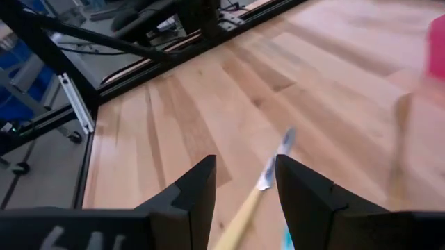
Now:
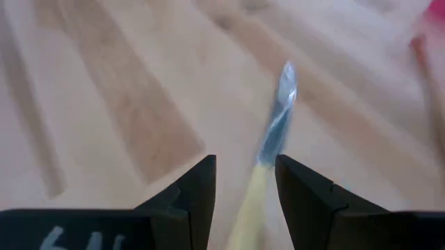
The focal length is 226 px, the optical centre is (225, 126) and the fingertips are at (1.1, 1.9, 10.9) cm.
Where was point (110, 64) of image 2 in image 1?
[193, 134]
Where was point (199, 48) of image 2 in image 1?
[240, 121]
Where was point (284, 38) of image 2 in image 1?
[294, 108]
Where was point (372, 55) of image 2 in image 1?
[359, 115]
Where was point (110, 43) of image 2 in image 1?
[194, 122]
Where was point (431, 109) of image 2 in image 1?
[394, 159]
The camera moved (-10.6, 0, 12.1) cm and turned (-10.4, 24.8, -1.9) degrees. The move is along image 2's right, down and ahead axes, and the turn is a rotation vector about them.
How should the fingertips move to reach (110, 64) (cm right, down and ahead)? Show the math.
Same point in image 1: (193, 134)
Lens distortion: small
Without the rotation = (193, 134) rotated by (10.4, -24.8, 1.9) degrees = (78, 87)
Disparity in x = 78 - 110 = -32 px
Pixels from centre = 78 - 225 = -147 px
Depth = (focal length * move right - pixels from centre * move ahead) / disparity = (226 * (-10.6) - (-147) * 12.1) / (-32) = (-2395.6 - (-1778.7)) / (-32) = -616.9 / (-32) = 19.3 cm
Right of the camera = (x - centre x) * depth / focal length = (110 - 225) * 19.3 / 226 = -9.8 cm
Down from the camera = (y - centre y) * depth / focal length = (64 - 126) * 19.3 / 226 = -5.3 cm
From the fingertips = (right, down, depth) - fingertips = (-9.8, -5.3, 19.3) - (1.1, 1.9, 10.9) = (-10.9, -7.2, 8.4) cm
Between the fingers? no
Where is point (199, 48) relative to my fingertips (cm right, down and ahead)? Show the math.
Same point in image 1: (240, 121)
Lens distortion: small
Without the rotation = (240, 121) rotated by (10.4, -24.8, 1.9) degrees = (138, 76)
Disparity in x = 138 - 199 = -61 px
Pixels from centre = 138 - 225 = -87 px
Depth = (focal length * move right - pixels from centre * move ahead) / disparity = (226 * (-10.6) - (-87) * 12.1) / (-61) = (-2395.6 - (-1052.7)) / (-61) = -1342.9 / (-61) = 22.0 cm
Right of the camera = (x - centre x) * depth / focal length = (199 - 225) * 22.0 / 226 = -2.5 cm
Down from the camera = (y - centre y) * depth / focal length = (48 - 126) * 22.0 / 226 = -7.6 cm
From the fingertips = (right, down, depth) - fingertips = (-2.5, -7.6, 22.0) - (1.1, 1.9, 10.9) = (-3.6, -9.5, 11.1) cm
Between the fingers? no
